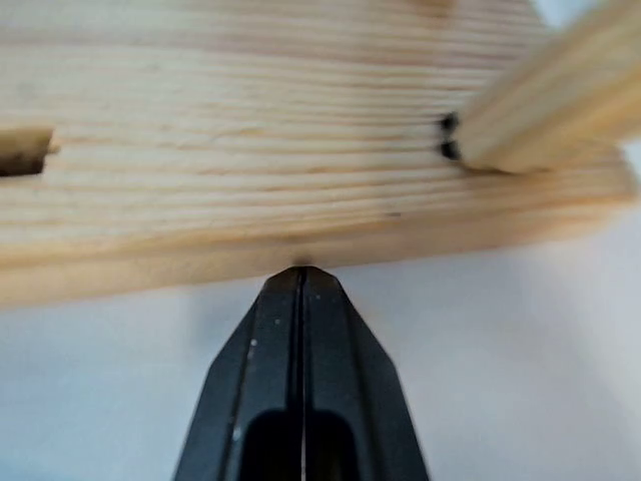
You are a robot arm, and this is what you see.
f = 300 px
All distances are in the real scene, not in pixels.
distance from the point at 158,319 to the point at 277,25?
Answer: Approx. 0.095 m.
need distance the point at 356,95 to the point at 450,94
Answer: Approx. 0.032 m.
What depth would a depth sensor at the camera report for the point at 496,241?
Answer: Approx. 0.105 m.
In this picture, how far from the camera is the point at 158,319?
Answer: Approx. 0.086 m.
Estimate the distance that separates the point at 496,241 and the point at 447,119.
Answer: Approx. 0.044 m.
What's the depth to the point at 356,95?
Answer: Approx. 0.093 m.
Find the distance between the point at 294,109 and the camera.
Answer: Approx. 0.088 m.
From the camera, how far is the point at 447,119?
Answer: Approx. 0.093 m.
